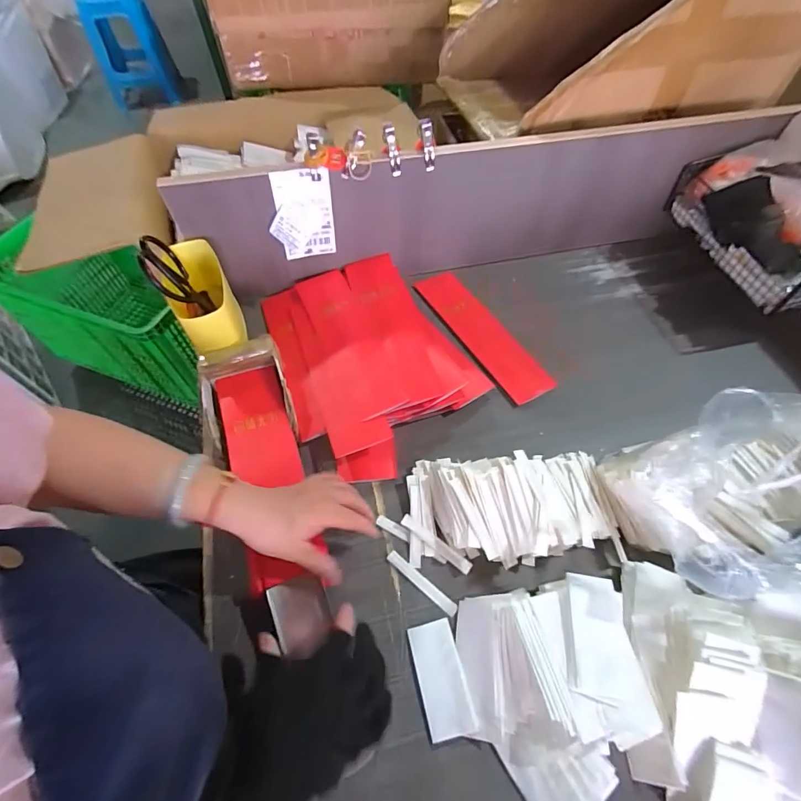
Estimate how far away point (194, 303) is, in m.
0.519
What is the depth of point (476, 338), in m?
0.641
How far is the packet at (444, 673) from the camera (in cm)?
40.9
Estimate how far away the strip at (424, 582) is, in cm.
45.3
